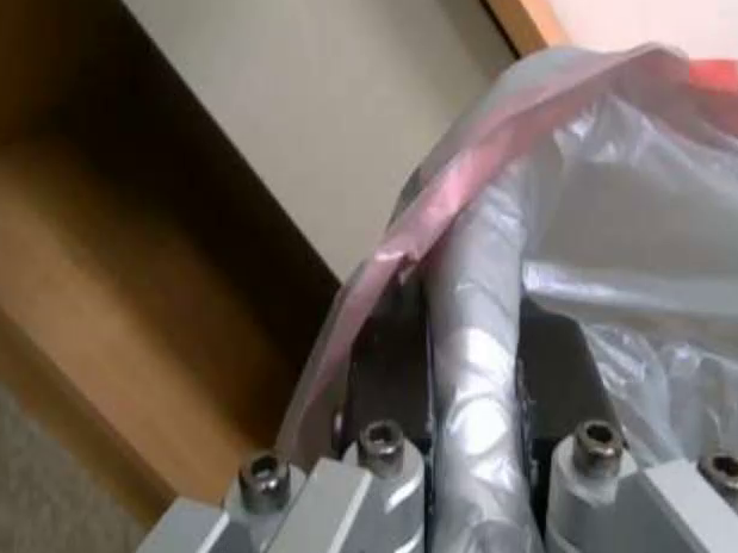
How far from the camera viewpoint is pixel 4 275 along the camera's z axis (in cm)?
44.1

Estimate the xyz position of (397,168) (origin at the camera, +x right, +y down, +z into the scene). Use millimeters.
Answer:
(17, -45, 327)

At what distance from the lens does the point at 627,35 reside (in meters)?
0.580

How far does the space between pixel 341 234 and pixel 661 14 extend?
1.372 feet

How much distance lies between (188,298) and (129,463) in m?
0.137

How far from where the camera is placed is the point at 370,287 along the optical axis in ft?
0.419

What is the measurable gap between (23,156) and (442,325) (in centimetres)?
48.8

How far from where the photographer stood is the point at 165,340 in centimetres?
51.8

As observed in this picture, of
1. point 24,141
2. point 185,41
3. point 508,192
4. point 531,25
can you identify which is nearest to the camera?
point 508,192

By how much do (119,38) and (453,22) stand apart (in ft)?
1.217

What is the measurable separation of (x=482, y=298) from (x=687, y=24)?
563 millimetres

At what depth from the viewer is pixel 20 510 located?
17.20 inches

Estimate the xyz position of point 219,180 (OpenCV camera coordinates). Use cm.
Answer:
(-16.6, -8.0, 67.0)

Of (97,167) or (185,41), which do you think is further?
(97,167)

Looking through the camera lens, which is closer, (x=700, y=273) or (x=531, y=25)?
(x=700, y=273)

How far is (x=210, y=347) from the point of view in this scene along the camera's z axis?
55.1 centimetres

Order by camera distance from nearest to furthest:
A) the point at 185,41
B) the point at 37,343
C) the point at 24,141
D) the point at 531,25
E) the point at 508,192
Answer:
the point at 508,192
the point at 531,25
the point at 185,41
the point at 37,343
the point at 24,141

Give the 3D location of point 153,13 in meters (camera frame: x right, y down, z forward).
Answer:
(-0.117, -0.107, 0.326)

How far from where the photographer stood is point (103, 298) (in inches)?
19.36

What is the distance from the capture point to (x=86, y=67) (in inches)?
20.74

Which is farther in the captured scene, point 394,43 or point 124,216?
point 124,216

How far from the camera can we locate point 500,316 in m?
0.125

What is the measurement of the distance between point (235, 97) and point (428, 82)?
4.28 inches
